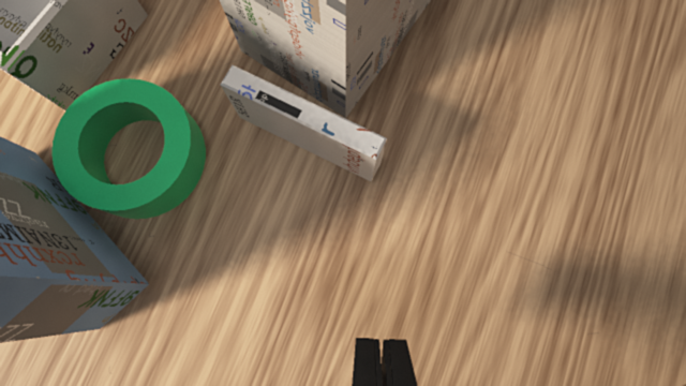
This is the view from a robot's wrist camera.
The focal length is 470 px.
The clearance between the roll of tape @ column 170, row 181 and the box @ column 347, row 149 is 17 mm.
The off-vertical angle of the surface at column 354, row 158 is 0°.
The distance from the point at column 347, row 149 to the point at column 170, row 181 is 65 mm.
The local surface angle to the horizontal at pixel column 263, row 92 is 0°.
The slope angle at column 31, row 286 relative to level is 90°.
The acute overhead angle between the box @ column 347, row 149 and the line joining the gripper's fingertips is 25°.
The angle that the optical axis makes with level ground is 78°.
